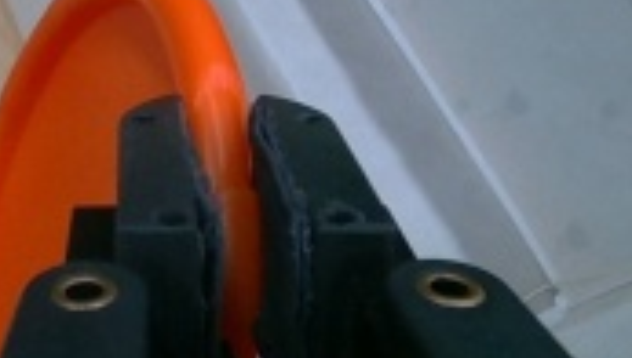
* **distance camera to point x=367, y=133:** 21.7 in
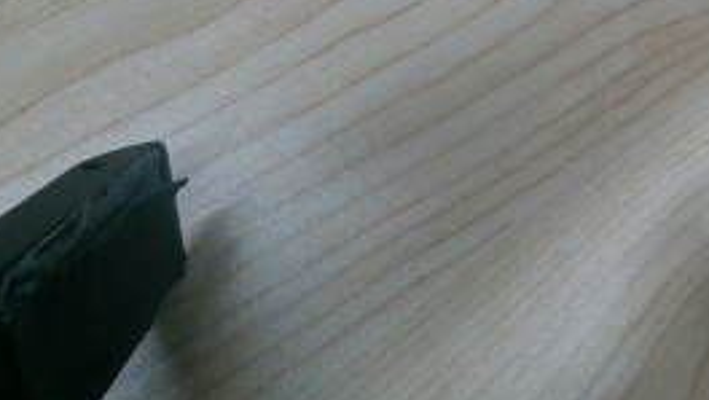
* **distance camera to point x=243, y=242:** 4.2 in
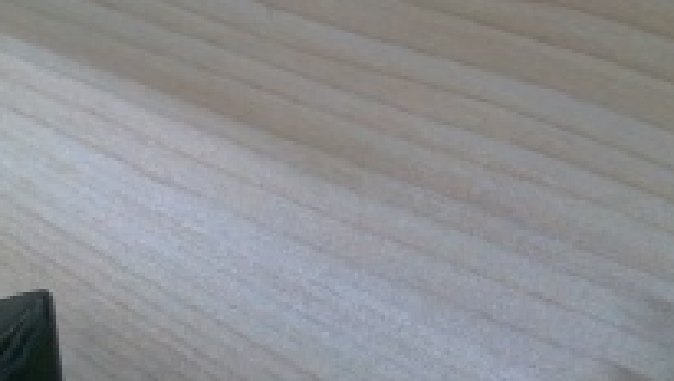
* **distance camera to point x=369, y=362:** 4.1 in
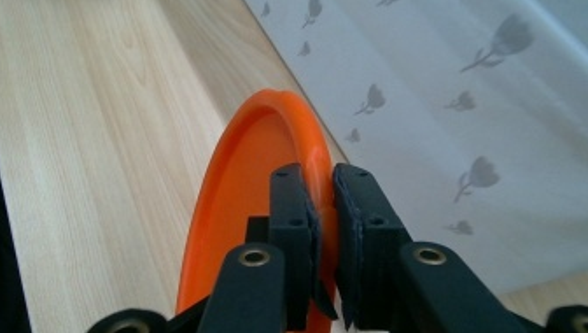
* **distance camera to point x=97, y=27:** 14.6 in
